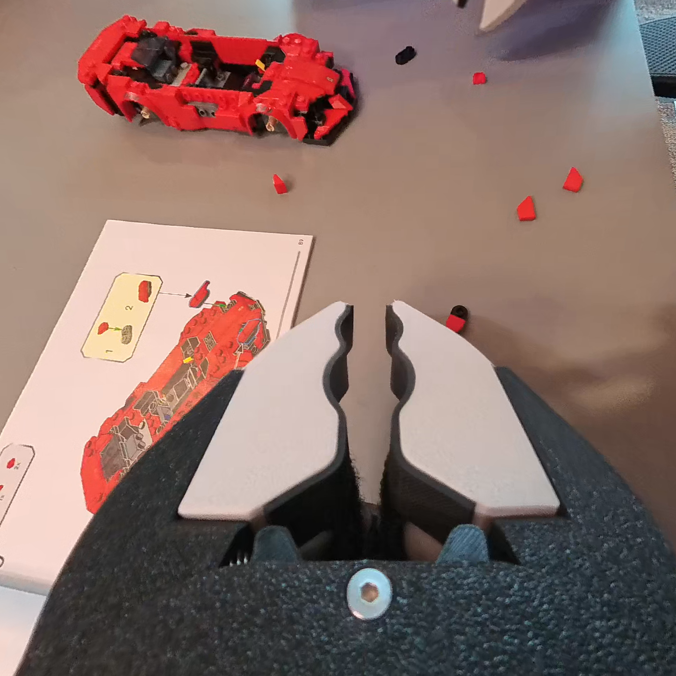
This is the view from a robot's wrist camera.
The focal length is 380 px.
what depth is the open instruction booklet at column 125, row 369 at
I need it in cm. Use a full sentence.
The camera is separated from the open instruction booklet at column 125, row 369 by 19.7 cm.
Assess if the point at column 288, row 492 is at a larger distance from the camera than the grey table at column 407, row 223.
No.
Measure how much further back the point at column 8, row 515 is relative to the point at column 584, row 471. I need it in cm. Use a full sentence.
The offset in depth of the point at column 8, row 515 relative to the point at column 584, row 471 is 11.2 cm.
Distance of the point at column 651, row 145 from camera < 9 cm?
No.
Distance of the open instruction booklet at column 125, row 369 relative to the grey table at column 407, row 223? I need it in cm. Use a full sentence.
The grey table at column 407, row 223 and the open instruction booklet at column 125, row 369 are 16.4 cm apart.
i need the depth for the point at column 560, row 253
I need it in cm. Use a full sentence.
The point at column 560, row 253 appears at a camera distance of 18.3 cm.
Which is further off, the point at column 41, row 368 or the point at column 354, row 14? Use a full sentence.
In this photo, of the point at column 41, row 368 and the point at column 354, row 14, the more distant one is the point at column 354, row 14.
